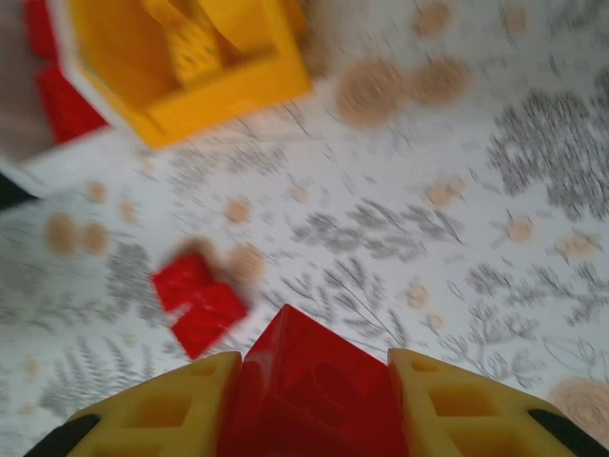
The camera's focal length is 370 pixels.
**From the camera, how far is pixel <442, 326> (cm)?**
Roughly 22.2 cm from the viewpoint.

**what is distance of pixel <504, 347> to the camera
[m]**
Close to 0.211 m.

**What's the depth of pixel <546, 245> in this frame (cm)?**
It's roughly 20.3 cm from the lens.

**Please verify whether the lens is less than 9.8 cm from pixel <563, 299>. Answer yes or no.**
No

